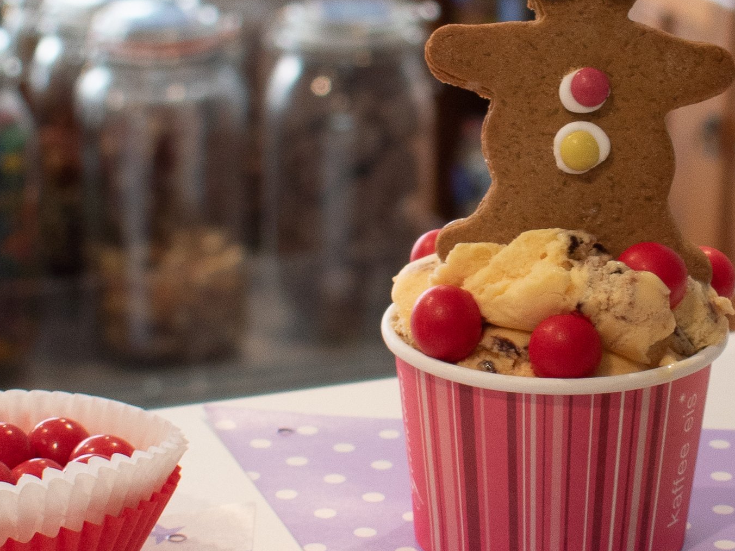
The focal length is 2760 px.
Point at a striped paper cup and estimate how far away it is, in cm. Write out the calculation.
Pixel: (549, 468)
Opposite edges: (408, 459), (693, 473)
Apparent size = √((693 − 408)² + (473 − 459)²) = 285 px
Physical size ≈ 8.0 cm
Distance from the camera = focal length × physical size / apparent size = 2760 × 8.0 / 285 = 77.5 cm
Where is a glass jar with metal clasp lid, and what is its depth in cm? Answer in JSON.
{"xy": [166, 181], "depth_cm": 131.0}
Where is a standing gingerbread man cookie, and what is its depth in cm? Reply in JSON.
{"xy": [578, 93], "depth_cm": 75.3}
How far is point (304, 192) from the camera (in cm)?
135.1
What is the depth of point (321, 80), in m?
1.329
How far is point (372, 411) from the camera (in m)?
0.896
